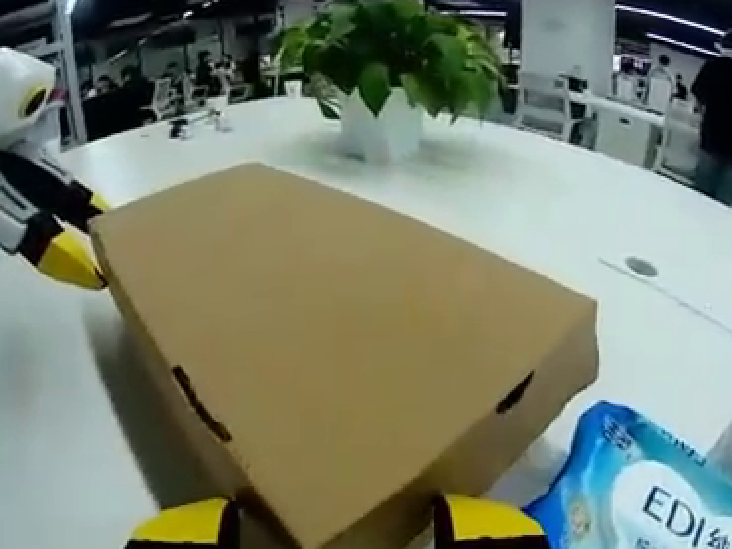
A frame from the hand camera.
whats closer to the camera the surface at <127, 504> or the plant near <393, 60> the surface at <127, 504>
